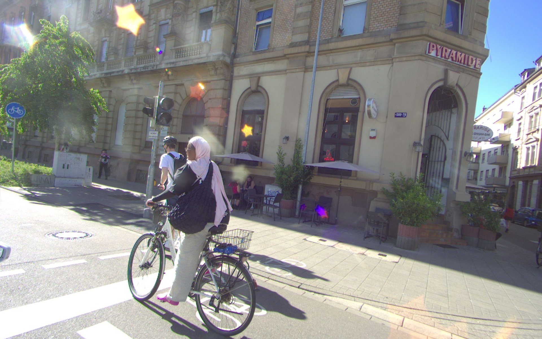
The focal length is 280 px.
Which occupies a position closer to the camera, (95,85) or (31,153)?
(95,85)

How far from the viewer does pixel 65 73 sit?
12281 mm

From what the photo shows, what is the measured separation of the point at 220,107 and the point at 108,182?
7697 mm

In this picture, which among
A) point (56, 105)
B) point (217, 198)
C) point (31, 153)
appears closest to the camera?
point (217, 198)

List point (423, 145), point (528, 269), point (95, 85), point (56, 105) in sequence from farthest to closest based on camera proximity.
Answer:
point (95, 85), point (56, 105), point (423, 145), point (528, 269)

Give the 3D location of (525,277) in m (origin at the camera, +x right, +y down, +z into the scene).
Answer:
(5.67, 2.17, 6.23)

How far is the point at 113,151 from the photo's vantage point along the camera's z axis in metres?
18.2

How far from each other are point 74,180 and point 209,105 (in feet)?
22.5

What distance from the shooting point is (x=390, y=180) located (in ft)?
29.8

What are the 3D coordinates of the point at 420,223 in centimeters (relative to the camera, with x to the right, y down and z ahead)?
(388, 117, 730)

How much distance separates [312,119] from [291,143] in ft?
4.01

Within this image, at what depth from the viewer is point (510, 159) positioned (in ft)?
115

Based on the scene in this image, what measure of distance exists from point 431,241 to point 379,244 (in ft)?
7.61

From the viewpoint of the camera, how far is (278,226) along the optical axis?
8414mm

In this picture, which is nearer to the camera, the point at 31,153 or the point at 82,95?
the point at 82,95

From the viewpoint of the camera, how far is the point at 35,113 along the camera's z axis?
13.0 m

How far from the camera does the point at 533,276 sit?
649cm

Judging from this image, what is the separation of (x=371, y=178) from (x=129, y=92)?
612 inches

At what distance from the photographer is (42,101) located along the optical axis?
11.7m

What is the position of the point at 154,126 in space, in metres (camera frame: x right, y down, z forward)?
(-7.01, -2.90, 16.55)

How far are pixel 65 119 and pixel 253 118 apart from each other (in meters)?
8.17

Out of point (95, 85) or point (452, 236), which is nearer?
point (452, 236)

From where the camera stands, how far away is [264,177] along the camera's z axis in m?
11.8
